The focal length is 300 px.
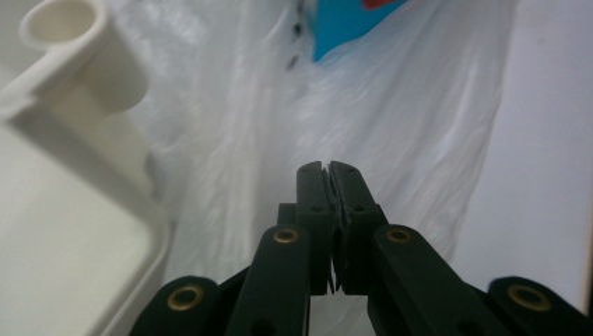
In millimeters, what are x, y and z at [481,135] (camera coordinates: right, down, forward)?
(94, -17, 154)

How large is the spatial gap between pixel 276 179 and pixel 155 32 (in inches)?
4.28

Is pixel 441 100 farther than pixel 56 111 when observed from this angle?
Yes

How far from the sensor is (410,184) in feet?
0.468

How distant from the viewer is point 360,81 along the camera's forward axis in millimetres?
160

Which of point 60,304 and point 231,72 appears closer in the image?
point 60,304

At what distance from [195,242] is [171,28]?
0.120 metres

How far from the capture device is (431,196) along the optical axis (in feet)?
0.461

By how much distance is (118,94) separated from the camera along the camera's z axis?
0.083 metres

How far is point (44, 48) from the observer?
0.070 m

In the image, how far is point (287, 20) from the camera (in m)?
0.172

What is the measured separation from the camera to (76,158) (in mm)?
77

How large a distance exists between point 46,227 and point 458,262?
0.178 metres

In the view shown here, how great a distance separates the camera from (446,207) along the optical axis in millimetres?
138

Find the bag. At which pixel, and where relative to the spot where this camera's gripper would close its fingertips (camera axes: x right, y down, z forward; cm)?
[390,105], offset (4.0, -4.0, 4.6)

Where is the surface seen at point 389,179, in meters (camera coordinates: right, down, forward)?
(0.044, 0.006, 0.143)

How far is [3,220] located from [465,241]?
202 mm

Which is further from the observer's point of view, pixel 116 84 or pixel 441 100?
pixel 441 100
